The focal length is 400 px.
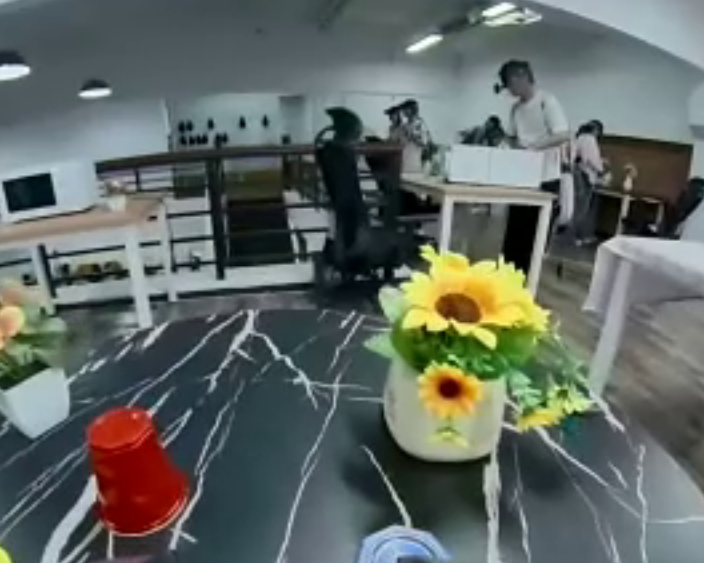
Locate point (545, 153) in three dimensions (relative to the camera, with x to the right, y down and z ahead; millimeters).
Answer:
(1379, -935, 2826)

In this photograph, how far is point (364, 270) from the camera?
2.326 metres

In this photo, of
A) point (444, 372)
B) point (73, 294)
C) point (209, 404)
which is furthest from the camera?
point (73, 294)

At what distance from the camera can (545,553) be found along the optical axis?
244 mm

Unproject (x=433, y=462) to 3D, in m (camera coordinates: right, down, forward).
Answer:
(0.076, 0.158, 0.334)

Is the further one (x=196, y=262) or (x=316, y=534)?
(x=196, y=262)

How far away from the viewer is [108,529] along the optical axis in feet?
0.753

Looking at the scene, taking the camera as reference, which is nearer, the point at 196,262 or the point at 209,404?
the point at 209,404

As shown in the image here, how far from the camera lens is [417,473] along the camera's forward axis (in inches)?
12.59

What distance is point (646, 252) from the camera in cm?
125.3

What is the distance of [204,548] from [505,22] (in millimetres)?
6539

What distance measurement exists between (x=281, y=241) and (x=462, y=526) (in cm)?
320.9

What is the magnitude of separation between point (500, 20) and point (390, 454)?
6319 millimetres

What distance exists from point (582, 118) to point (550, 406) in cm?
610.0

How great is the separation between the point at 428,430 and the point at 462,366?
79mm

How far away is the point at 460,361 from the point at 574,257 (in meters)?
4.747

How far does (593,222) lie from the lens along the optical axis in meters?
4.985

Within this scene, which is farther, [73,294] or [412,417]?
[73,294]

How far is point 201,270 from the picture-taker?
3051 millimetres

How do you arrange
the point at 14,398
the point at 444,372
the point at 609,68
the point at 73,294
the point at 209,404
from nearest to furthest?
the point at 444,372 < the point at 14,398 < the point at 209,404 < the point at 73,294 < the point at 609,68

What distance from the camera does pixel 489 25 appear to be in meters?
5.430

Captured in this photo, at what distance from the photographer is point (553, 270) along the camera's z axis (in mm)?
3789

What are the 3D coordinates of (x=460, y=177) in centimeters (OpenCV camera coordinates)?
(73.7, -71.5, 278.1)
